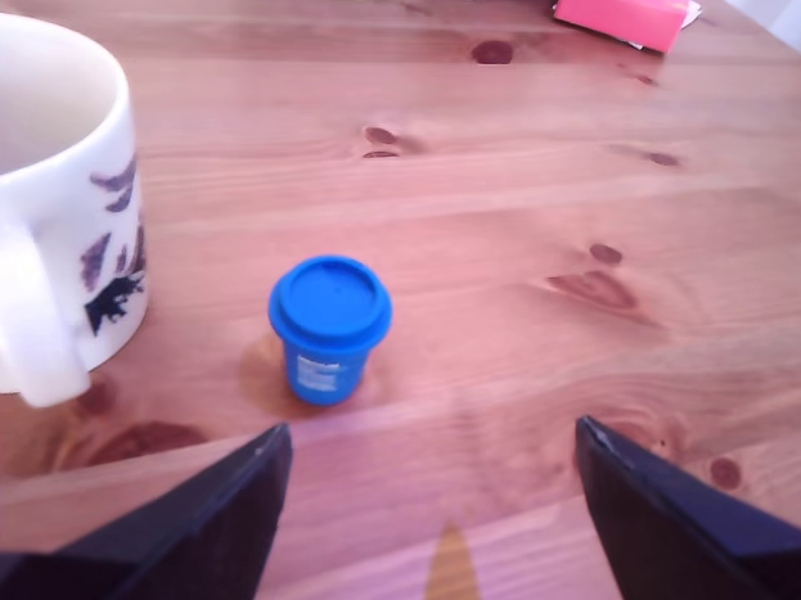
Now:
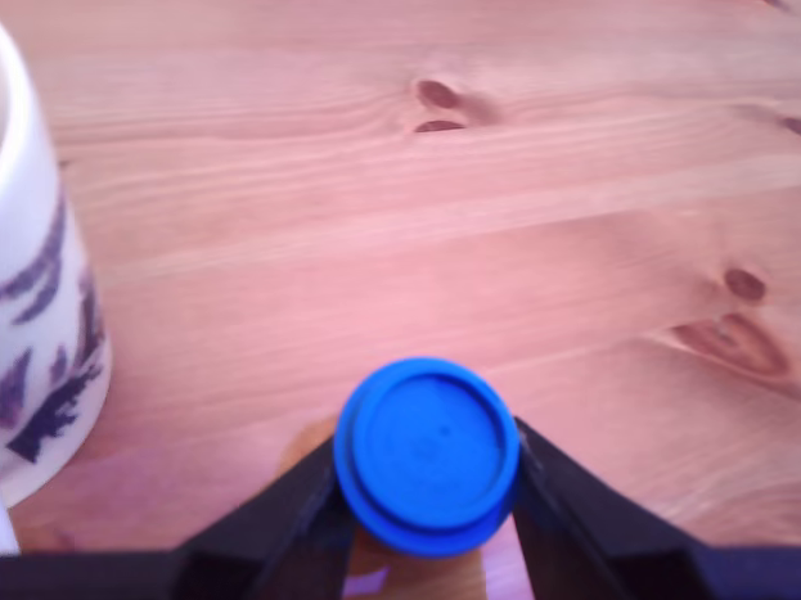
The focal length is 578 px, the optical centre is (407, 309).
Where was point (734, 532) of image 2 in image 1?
[585, 398]
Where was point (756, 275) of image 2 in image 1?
[615, 248]
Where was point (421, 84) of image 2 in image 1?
[368, 129]
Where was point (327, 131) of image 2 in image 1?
[299, 155]
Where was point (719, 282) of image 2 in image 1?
[586, 251]
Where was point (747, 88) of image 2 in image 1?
[620, 134]
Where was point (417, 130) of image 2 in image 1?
[364, 156]
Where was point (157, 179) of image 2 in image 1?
[177, 180]
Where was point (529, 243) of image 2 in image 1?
[443, 224]
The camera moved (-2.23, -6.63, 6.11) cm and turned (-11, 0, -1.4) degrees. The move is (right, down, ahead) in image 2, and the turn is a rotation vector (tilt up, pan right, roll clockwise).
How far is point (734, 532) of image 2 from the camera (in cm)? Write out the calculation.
Match in image 1: (585, 398)
Lens distortion: small
Corrected for the turn = (585, 398) rotated by (11, 0, 1.4) degrees = (582, 291)
Disparity in y = 291 - 532 = -241 px
Pixels from centre = 291 - 309 = -18 px
Depth = (focal length × move down - pixels from centre × move ahead) / disparity = (578 × (-6.63) - (-18) × 6.11) / (-241) = (-3832.14 - (-109.98)) / (-241) = -3722.16 / (-241) = 15.4 cm
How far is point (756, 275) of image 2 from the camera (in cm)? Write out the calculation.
Match in image 1: (615, 248)
Lens distortion: small
Corrected for the turn = (615, 248) rotated by (11, 0, 1.4) degrees = (626, 137)
Disparity in y = 137 - 275 = -138 px
Pixels from centre = 137 - 309 = -172 px
Depth = (focal length × move down - pixels from centre × move ahead) / disparity = (578 × (-6.63) - (-172) × 6.11) / (-138) = (-3832.14 - (-1050.92)) / (-138) = -2781.22 / (-138) = 20.2 cm
